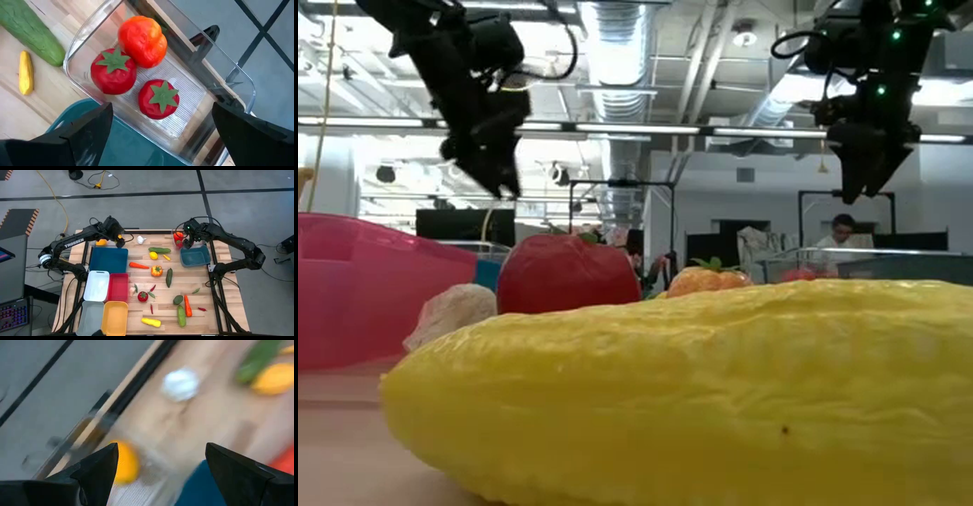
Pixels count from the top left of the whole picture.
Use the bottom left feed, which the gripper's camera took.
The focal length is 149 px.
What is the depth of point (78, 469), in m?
0.07
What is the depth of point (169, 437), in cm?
28.0
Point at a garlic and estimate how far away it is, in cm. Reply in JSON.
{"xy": [181, 384], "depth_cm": 25.5}
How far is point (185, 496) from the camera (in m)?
0.25
